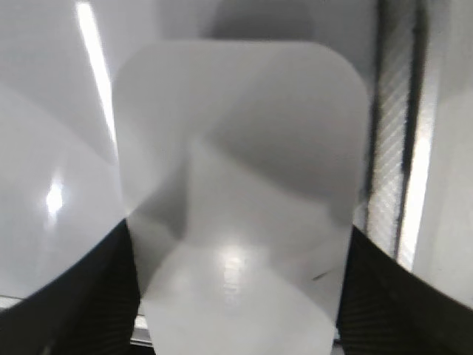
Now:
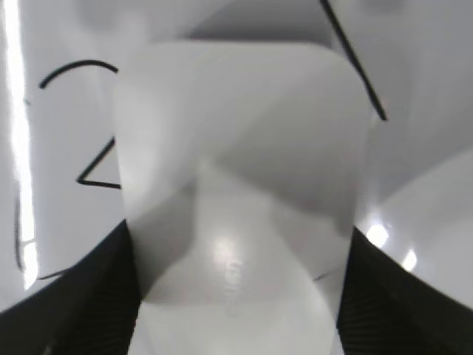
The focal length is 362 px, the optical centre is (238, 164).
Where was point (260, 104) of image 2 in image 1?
out of view
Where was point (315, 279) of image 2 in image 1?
moved
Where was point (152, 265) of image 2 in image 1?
moved
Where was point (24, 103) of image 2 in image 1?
out of view
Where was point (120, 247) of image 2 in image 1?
on the gripper
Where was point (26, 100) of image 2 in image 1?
out of view
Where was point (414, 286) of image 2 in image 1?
on the gripper
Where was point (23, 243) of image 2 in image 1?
out of view
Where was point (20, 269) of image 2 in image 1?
out of view
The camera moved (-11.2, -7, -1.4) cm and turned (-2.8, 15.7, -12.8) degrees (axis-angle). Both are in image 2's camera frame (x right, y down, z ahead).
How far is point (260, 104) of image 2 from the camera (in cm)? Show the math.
Match in image 1: out of view, so can't triangulate
Depth by eye ≈ 8.8 cm
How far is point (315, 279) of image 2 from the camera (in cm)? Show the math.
Match in image 1: it moved, so can't triangulate
Depth by eye ≈ 10.7 cm
